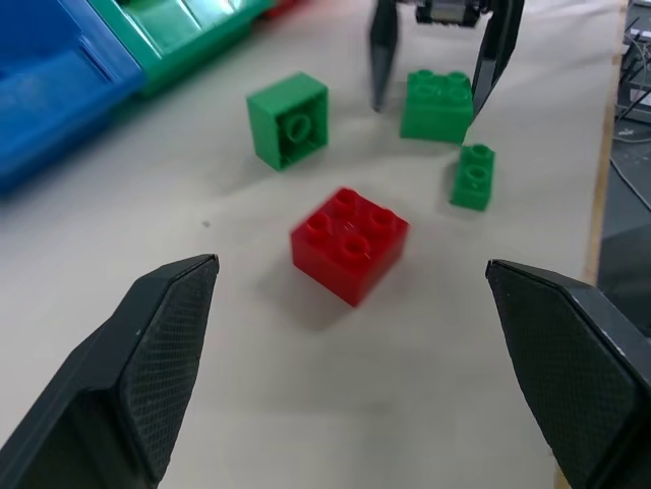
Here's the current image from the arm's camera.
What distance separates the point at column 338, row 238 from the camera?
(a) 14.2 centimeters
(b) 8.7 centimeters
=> a
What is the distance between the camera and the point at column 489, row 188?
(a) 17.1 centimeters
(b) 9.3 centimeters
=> a
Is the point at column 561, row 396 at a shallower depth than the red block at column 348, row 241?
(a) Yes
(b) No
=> a
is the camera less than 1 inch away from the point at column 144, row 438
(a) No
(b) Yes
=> a
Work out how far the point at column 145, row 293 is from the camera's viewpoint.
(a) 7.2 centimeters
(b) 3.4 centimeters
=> a
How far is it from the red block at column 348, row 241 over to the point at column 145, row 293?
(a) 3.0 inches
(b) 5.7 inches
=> a
